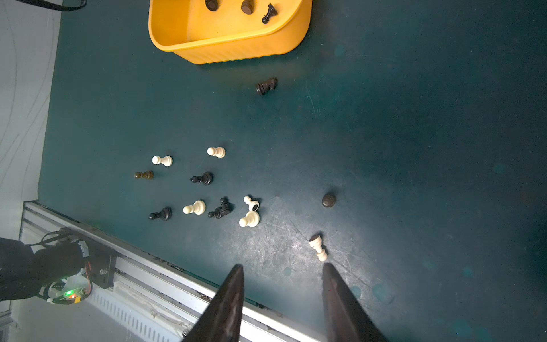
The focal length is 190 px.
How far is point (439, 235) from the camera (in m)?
0.208
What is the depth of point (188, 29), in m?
0.339
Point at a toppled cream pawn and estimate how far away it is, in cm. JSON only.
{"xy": [316, 247], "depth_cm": 24.2}
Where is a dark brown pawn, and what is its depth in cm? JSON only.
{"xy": [329, 199], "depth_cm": 23.2}
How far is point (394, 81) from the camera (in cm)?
23.2
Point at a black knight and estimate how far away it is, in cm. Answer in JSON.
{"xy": [265, 85], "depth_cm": 28.2}
